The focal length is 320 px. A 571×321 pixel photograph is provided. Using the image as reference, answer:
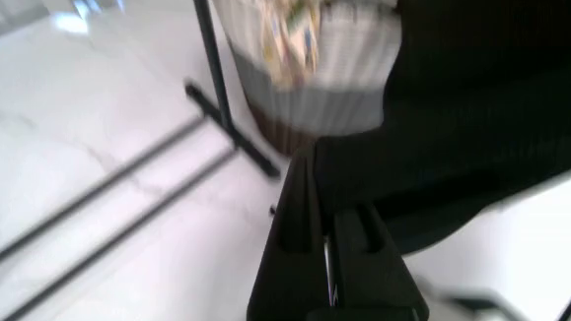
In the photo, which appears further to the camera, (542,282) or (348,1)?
(542,282)

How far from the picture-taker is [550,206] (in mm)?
846

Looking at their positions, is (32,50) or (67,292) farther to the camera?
(32,50)

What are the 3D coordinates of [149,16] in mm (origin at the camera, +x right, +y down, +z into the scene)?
(-482, -514, 1140)

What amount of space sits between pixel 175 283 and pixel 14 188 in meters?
0.492

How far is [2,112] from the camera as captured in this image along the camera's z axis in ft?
3.008

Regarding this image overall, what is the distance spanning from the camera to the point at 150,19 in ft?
3.715

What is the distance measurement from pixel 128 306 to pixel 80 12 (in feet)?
3.306

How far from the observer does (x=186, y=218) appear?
0.792 m

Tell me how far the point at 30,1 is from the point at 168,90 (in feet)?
1.891

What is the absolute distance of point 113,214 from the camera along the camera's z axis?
2.583 feet

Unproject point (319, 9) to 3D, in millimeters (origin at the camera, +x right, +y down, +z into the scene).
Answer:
(48, -213, 450)

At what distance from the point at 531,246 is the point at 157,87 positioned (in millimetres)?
1123

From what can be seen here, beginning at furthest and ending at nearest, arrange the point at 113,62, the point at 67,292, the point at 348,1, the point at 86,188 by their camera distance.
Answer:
1. the point at 113,62
2. the point at 86,188
3. the point at 67,292
4. the point at 348,1

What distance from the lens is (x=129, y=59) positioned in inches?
40.82

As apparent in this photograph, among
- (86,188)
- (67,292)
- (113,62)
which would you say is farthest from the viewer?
(113,62)

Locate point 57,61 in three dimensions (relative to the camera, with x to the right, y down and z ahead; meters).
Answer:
(-0.722, -0.315, 1.019)

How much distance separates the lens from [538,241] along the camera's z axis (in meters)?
0.800

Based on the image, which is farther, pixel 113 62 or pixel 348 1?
pixel 113 62

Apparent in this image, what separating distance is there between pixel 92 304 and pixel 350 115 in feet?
2.253

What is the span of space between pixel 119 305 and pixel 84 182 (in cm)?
33.1

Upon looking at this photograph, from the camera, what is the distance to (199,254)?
0.752m

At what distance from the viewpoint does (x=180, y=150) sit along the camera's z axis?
34.63 inches
